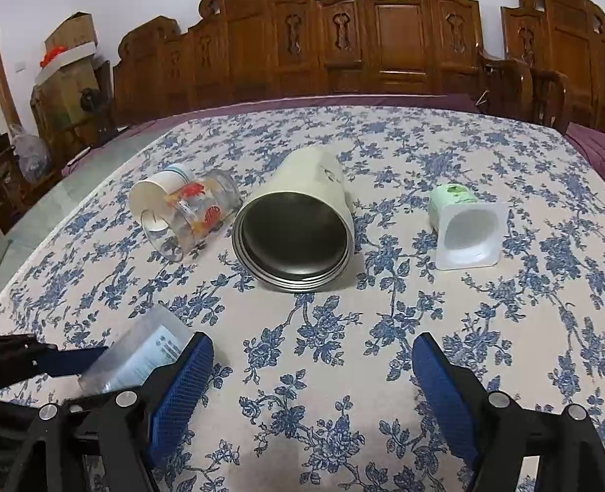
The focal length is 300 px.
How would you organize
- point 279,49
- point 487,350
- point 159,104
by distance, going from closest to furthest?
1. point 487,350
2. point 279,49
3. point 159,104

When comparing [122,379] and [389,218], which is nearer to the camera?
[122,379]

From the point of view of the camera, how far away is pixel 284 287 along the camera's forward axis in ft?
0.81

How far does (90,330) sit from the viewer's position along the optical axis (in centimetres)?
24.6

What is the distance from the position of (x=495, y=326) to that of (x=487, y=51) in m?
1.33

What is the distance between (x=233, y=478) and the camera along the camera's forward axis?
0.459 feet

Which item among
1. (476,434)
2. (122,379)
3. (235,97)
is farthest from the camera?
(235,97)

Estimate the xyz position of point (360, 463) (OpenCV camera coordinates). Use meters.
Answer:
(0.033, 0.125, 0.139)

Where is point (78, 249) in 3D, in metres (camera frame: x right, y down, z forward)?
(-0.341, 0.001, 0.366)

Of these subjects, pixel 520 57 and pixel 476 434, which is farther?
pixel 520 57

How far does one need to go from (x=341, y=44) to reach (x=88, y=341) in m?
1.33

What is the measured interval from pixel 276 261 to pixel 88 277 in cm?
25.8

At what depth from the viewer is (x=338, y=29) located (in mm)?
1054

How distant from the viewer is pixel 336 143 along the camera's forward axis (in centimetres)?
47.2

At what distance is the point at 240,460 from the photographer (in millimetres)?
150

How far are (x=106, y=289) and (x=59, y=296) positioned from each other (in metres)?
0.10

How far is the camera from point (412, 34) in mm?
962

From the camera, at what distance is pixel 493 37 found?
33.97 inches

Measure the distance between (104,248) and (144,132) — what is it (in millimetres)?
1282

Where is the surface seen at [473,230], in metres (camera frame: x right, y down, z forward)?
(0.141, -0.014, 0.220)

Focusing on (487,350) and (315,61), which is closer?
(487,350)

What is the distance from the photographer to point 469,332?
0.19 metres

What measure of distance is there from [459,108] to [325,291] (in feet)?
3.23
